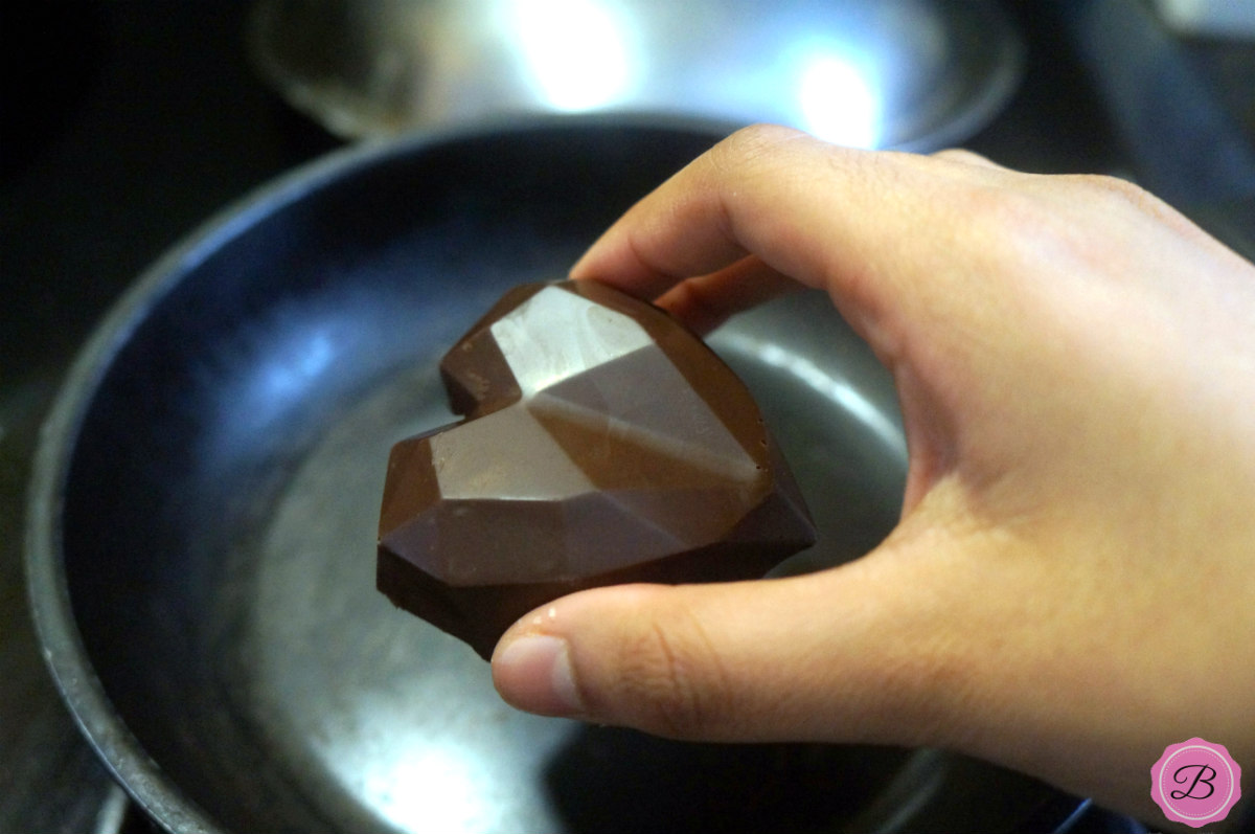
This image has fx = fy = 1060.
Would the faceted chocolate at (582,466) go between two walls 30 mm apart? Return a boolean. False
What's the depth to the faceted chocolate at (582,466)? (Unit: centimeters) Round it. 17 cm.
